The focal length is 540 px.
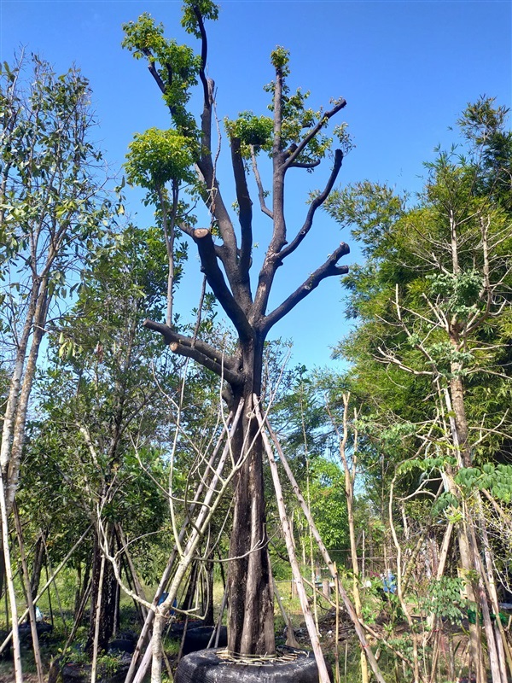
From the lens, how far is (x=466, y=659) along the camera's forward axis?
385 cm

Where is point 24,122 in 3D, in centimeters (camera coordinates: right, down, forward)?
(-174, -165, 407)

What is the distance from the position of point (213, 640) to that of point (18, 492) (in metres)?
2.39

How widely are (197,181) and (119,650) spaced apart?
4531 mm

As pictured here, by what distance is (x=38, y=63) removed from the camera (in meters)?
4.30

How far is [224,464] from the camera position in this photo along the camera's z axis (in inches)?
149

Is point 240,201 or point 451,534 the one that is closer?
point 451,534

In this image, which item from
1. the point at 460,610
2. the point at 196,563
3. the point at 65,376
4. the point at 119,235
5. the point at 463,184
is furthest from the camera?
the point at 463,184

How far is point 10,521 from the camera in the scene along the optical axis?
5.48 m

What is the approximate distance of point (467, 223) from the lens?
7215mm

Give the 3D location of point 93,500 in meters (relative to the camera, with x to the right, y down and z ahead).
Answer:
(-1.36, 1.33, 4.52)

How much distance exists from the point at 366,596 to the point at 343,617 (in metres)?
3.82

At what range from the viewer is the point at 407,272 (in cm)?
825

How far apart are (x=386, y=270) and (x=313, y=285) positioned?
3.63 metres

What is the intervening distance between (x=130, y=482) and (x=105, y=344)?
4.21 feet

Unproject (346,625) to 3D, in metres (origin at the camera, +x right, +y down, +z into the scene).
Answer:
(1.15, 3.62, 6.91)

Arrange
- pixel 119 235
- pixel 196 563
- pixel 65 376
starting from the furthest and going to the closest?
pixel 196 563, pixel 65 376, pixel 119 235

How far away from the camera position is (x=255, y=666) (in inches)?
130

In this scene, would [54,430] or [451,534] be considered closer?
[451,534]

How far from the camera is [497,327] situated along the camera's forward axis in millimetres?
6938

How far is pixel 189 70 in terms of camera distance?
5.31 m

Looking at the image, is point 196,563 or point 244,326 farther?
point 196,563

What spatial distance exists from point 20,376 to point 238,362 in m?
1.85
